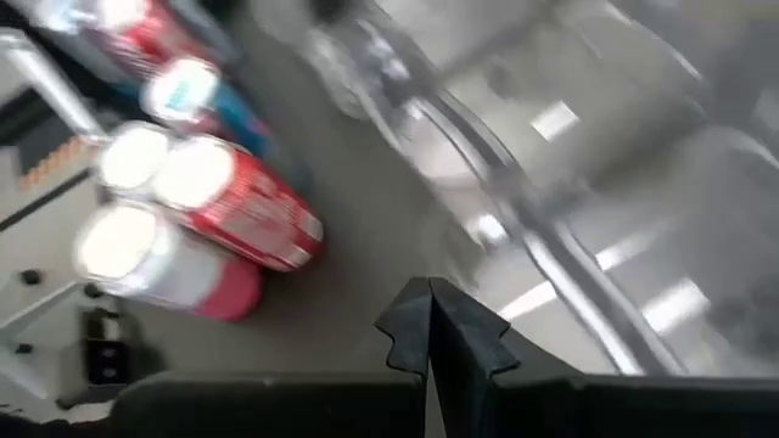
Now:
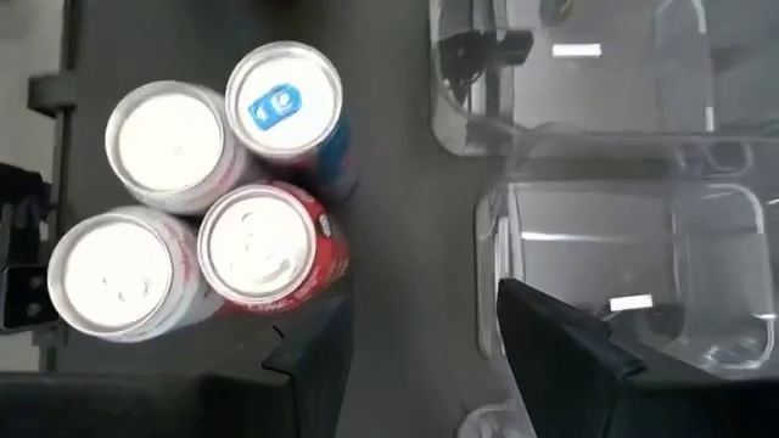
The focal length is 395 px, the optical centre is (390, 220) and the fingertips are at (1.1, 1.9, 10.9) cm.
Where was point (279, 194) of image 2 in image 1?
[193, 141]
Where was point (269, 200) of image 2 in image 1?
[188, 147]
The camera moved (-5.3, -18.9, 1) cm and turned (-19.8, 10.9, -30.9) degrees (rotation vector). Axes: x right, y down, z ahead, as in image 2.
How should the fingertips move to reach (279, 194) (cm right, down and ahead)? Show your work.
Match in image 1: (193, 141)
Lens distortion: small
Corrected for the turn = (193, 141) rotated by (19.8, -10.9, 30.9) degrees = (176, -189)
Shift in y = -189 - 194 = -383 px
Pixels from centre = -189 - 220 = -409 px
Depth = (focal length × move down - pixels from centre × move ahead) / shift = (395 × (-18.9) - (-409) × 1) / (-383) = (-7465.5 - (-409)) / (-383) = -7056.5 / (-383) = 18.4 cm
Right of the camera = (x - centre x) × depth / focal length = (279 - 390) × 18.4 / 395 = -5.2 cm
Down from the camera = (y - centre y) × depth / focal length = (194 - 220) × 18.4 / 395 = -1.2 cm
Offset = (right, down, depth) - fingertips = (-5.2, -1.2, 18.4) - (1.1, 1.9, 10.9) = (-6.3, -3.1, 7.5) cm
Would the fingertips close on that exact spot? no
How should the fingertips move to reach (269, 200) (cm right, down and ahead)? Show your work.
Match in image 1: (188, 147)
Lens distortion: small
Corrected for the turn = (188, 147) rotated by (19.8, -10.9, 30.9) degrees = (166, -185)
Shift in y = -185 - 200 = -385 px
Pixels from centre = -185 - 220 = -405 px
Depth = (focal length × move down - pixels from centre × move ahead) / shift = (395 × (-18.9) - (-405) × 1) / (-385) = (-7465.5 - (-405)) / (-385) = -7060.5 / (-385) = 18.3 cm
Right of the camera = (x - centre x) × depth / focal length = (269 - 390) × 18.3 / 395 = -5.6 cm
Down from the camera = (y - centre y) × depth / focal length = (200 - 220) × 18.3 / 395 = -0.9 cm
Offset = (right, down, depth) - fingertips = (-5.6, -0.9, 18.3) - (1.1, 1.9, 10.9) = (-6.7, -2.8, 7.4) cm
Would the fingertips close on that exact spot? no
